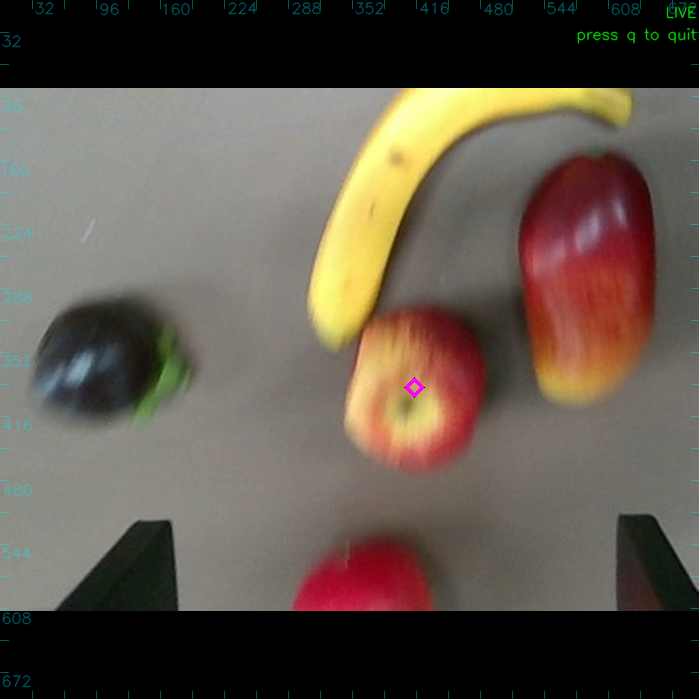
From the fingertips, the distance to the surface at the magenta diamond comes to 0.18 m.
